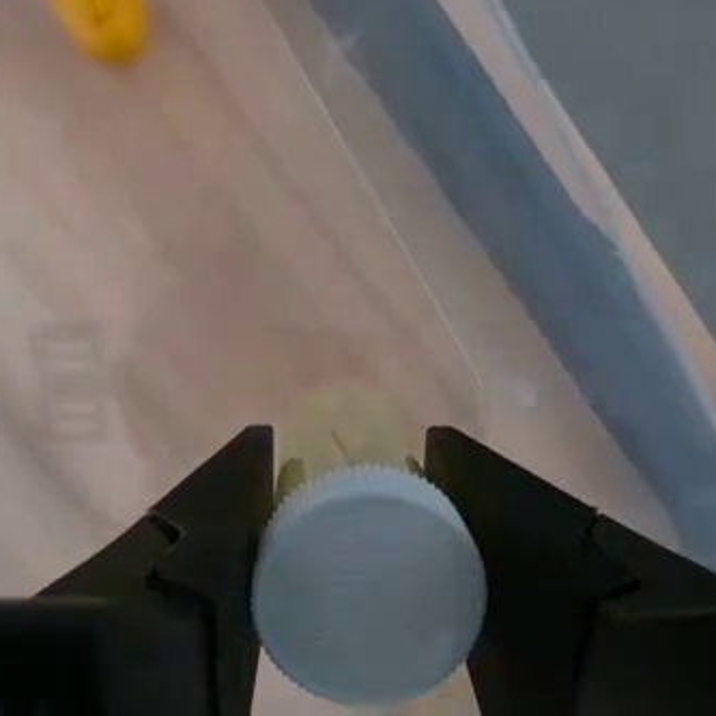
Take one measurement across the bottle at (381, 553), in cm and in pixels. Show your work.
Actual size ≈ 2.4 cm
Opposite edges: (262, 534), (485, 571)
Apparent size = √((485 - 262)² + (571 - 534)²) = 226 px
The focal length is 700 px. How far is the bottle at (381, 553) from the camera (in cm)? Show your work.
Distance = focal length × actual size / apparent size = 700 × 2.4 / 226 = 7.4 cm
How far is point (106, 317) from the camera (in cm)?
17.7
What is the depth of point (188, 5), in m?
0.175
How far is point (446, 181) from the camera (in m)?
0.184
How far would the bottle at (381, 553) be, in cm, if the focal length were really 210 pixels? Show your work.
Distance = focal length × actual size / apparent size = 210 × 2.4 / 226 = 2.2 cm
